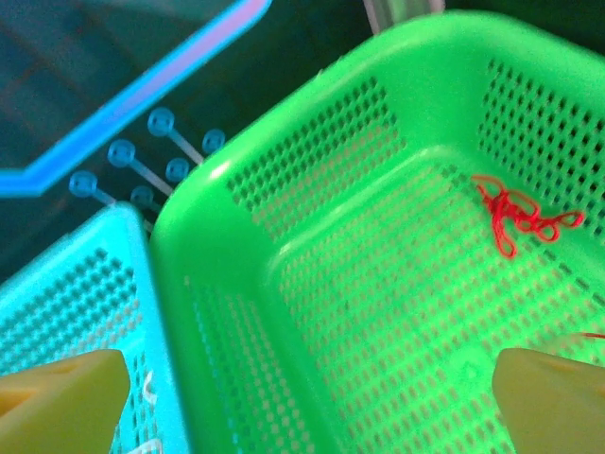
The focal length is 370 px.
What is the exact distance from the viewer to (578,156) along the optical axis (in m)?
0.196

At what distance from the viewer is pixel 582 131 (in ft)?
0.605

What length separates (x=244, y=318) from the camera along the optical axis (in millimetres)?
264

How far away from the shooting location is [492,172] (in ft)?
0.860

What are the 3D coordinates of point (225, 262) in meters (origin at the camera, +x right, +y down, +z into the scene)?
(-0.059, 0.024, 0.281)

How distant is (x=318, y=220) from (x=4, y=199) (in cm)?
22.4

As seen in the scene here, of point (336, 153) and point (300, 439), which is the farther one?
point (336, 153)

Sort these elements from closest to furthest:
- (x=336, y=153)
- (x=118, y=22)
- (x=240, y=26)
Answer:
(x=118, y=22) < (x=240, y=26) < (x=336, y=153)

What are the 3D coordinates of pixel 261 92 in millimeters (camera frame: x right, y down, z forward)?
(-32, -105, 279)

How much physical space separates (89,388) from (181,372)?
0.353ft

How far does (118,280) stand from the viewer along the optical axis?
290mm

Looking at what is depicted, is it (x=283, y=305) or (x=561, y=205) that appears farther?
(x=283, y=305)

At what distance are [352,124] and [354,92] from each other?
22 millimetres

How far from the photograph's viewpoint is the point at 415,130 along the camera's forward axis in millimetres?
282

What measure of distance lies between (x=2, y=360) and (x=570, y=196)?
0.431 m

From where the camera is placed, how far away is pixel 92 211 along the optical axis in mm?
285

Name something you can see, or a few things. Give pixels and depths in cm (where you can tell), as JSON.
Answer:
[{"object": "green basket", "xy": [227, 161], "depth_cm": 25.5}, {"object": "red strand", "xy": [518, 213]}]

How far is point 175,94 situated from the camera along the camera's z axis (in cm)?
25.2
